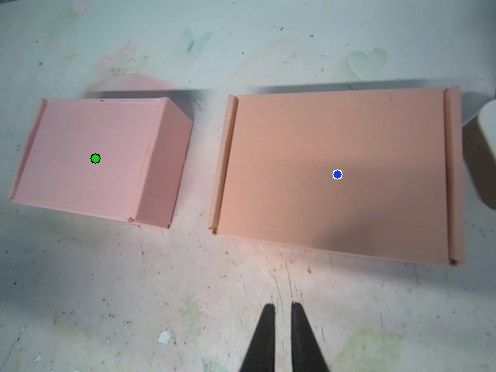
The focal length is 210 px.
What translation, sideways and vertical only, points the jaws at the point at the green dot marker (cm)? Left: 16.1 centimeters and up: 3.1 centimeters.
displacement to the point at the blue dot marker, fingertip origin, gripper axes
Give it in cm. Right: 4.0 centimeters, up: 3.7 centimeters and forward: 6.6 centimeters.
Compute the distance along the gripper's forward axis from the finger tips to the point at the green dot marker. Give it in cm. About 12.0 centimeters.
